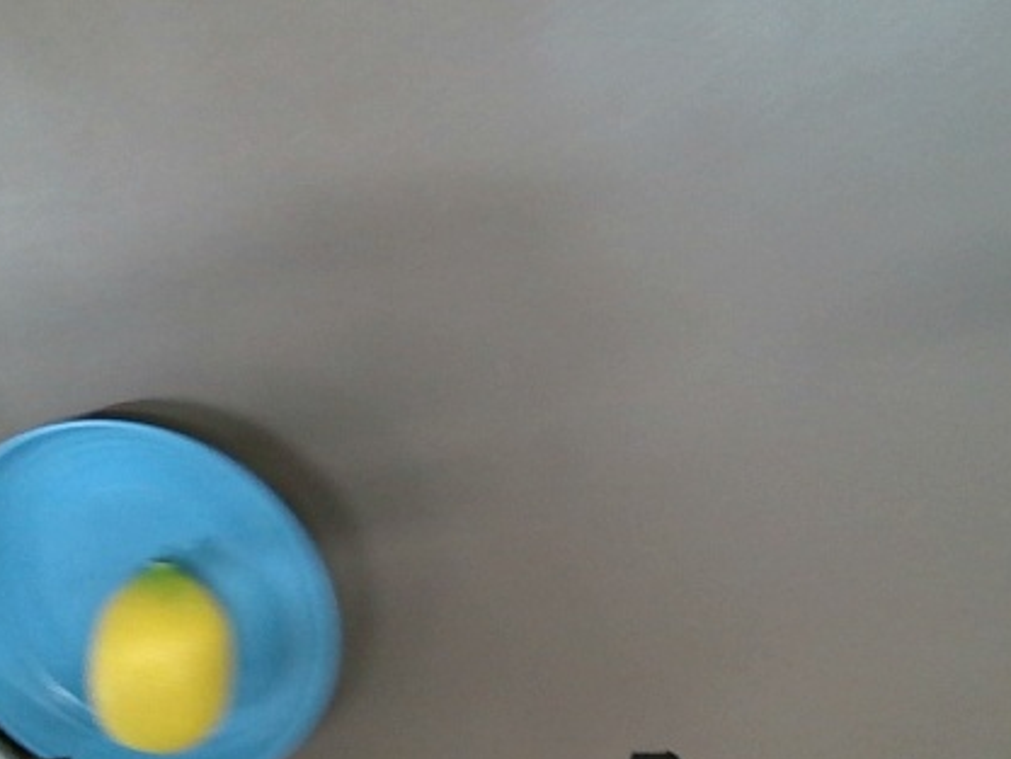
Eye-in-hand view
Work out how far the lemon at 163,660 is from the camera's viewpoint.
Close to 417 mm.
What depth would a depth sensor at the camera report for the blue plate at 15,558?
467 mm or so.
Is the lemon at 163,660's width under 100 mm? (Y/N)
Y
